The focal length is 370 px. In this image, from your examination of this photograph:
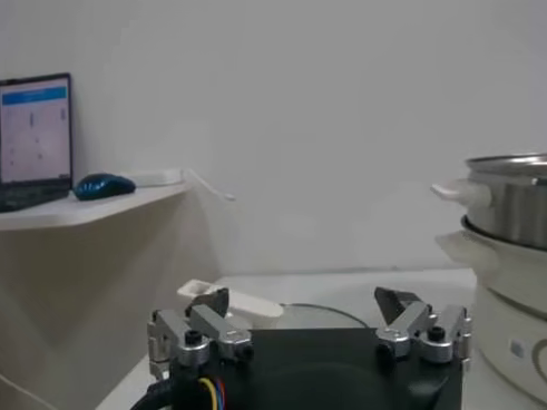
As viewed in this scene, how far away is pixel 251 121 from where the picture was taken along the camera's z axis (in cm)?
73.3

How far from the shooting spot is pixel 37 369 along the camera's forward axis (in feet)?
3.074

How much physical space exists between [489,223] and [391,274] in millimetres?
375

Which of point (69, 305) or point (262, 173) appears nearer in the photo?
point (262, 173)

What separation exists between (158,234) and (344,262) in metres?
0.407

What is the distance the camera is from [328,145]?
2.334ft

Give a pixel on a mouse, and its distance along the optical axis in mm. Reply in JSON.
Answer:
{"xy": [104, 185], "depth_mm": 570}

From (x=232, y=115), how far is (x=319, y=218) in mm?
271

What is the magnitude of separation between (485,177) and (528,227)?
67 mm

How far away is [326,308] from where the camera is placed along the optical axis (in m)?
0.583

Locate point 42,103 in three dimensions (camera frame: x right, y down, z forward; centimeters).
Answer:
(-49.3, -21.7, 79.2)

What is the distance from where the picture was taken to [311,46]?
688mm

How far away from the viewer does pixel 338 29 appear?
2.214 feet

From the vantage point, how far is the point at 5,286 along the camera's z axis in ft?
2.994

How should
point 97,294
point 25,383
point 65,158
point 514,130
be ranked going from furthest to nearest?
point 25,383, point 97,294, point 65,158, point 514,130

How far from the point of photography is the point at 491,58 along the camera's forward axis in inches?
24.94

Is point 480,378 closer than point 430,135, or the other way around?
point 480,378

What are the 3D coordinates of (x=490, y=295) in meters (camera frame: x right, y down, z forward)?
(0.220, 0.092, 0.361)
